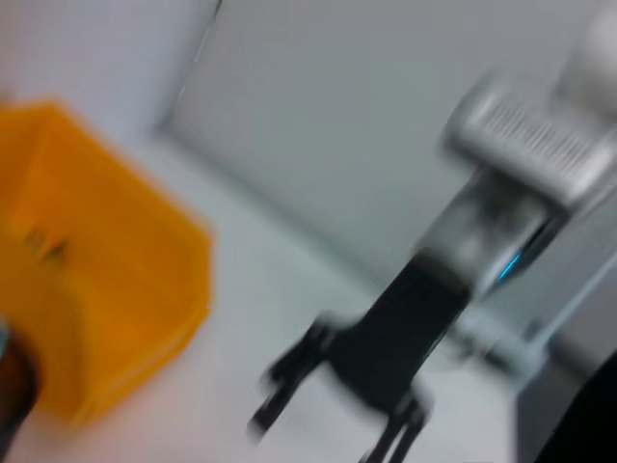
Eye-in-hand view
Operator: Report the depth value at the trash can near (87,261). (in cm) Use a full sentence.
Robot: The estimated depth of the trash can near (87,261) from the camera is 51.7cm.
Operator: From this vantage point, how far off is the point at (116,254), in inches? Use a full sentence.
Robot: The point at (116,254) is at a depth of 20.0in.
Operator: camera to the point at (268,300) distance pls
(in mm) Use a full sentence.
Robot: From the lens, the point at (268,300) is about 604mm away.
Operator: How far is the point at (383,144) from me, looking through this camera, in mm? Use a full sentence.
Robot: The camera is separated from the point at (383,144) by 754mm.
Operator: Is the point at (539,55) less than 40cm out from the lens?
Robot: No.
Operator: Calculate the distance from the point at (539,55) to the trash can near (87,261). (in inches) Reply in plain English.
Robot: Straight-line distance, the point at (539,55) to the trash can near (87,261): 20.5in.
